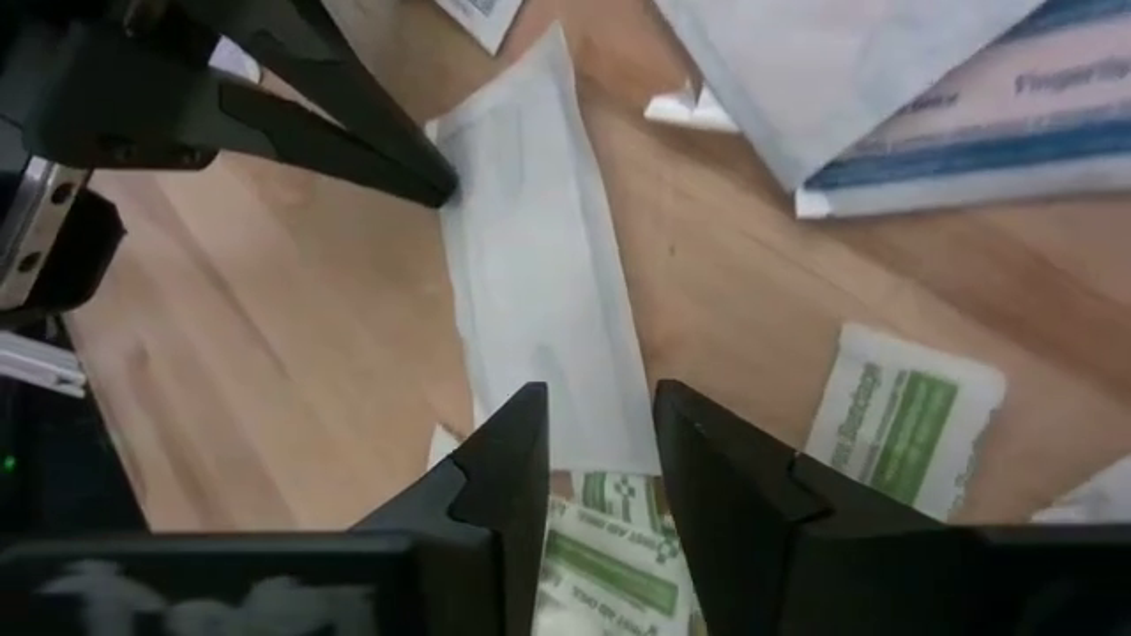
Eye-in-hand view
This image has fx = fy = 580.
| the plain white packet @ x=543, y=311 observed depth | 0.124 m. |
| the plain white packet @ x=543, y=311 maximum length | 0.087 m. |
